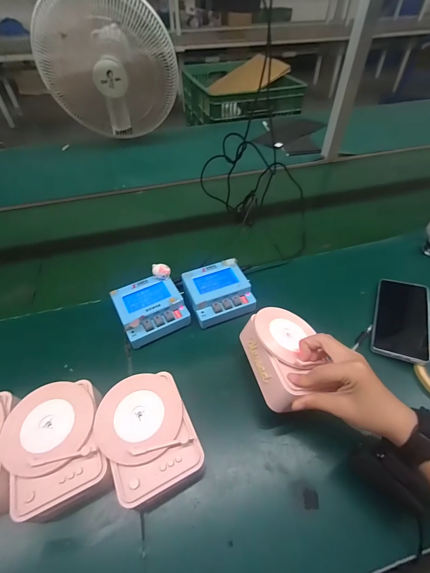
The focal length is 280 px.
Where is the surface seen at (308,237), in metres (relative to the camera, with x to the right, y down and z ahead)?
(0.210, -0.109, 0.623)

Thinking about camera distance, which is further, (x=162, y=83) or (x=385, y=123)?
(x=385, y=123)

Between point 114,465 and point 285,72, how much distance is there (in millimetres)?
1758

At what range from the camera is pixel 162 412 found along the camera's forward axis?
0.33 m

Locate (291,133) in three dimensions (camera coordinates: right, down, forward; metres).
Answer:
(0.287, -0.573, 1.052)

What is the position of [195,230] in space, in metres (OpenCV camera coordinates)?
(-0.049, -0.140, 0.701)

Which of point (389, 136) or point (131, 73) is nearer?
point (131, 73)

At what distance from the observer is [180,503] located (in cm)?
31.2

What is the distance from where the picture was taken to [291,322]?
0.39 meters

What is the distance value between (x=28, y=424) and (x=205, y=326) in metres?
0.26

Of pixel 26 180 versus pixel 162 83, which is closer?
pixel 162 83

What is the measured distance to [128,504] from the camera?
27.9 cm

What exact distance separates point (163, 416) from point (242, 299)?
8.75 inches

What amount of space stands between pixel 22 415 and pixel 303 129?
1169 mm

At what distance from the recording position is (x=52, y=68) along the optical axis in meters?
0.84

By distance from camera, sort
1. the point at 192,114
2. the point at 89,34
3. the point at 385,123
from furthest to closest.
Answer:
1. the point at 192,114
2. the point at 385,123
3. the point at 89,34

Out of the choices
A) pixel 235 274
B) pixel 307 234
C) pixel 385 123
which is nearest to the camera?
pixel 235 274

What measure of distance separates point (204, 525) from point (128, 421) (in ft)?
0.46

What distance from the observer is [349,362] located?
293 mm

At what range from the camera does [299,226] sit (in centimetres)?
63.7

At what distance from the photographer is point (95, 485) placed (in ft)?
0.96

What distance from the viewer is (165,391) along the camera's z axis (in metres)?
0.35

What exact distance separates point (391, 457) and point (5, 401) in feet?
1.47
